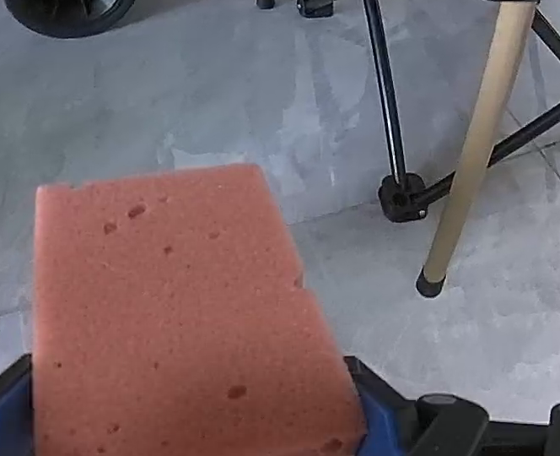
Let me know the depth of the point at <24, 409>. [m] 0.107m
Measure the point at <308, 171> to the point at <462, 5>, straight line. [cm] 37.0cm
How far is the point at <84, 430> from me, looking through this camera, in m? 0.108m
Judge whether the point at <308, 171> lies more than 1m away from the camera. no
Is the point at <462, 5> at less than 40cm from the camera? no
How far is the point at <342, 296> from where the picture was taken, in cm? 53.1cm
